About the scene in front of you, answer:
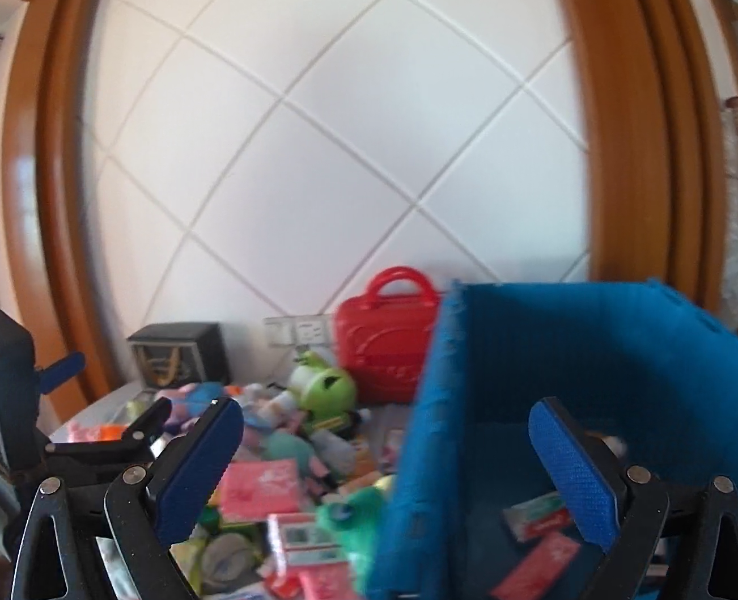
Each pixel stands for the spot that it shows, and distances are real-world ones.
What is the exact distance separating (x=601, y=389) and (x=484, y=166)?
0.573 metres

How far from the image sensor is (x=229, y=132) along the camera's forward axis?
0.773 m

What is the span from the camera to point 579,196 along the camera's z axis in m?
0.764

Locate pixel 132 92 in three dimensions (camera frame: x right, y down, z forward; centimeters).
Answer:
(-72.3, -61.8, 73.5)

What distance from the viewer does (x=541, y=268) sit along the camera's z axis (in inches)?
32.58

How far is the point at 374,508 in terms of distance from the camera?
1.112 ft

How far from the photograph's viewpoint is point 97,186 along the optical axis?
32.43 inches

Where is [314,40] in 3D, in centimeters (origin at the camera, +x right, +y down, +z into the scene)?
(-14.4, -64.6, 69.1)

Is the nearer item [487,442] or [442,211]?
[487,442]

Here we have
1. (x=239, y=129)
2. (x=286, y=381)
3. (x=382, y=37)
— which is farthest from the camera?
(x=286, y=381)

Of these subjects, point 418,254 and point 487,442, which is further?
point 418,254

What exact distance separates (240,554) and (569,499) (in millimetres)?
535

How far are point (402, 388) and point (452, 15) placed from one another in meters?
0.930

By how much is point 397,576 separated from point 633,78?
989 millimetres

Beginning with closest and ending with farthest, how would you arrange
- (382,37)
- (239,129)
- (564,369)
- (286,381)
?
1. (564,369)
2. (382,37)
3. (239,129)
4. (286,381)

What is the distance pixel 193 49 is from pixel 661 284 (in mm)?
1245

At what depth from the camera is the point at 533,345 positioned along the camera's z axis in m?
0.599

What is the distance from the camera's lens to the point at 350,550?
0.323 meters

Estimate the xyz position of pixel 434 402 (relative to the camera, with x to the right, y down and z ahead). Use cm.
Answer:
(5.2, 8.2, 26.9)

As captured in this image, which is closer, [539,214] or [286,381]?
[539,214]

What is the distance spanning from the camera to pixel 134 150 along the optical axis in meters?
0.790

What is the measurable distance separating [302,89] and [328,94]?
0.068 m

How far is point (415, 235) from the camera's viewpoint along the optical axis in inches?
32.55
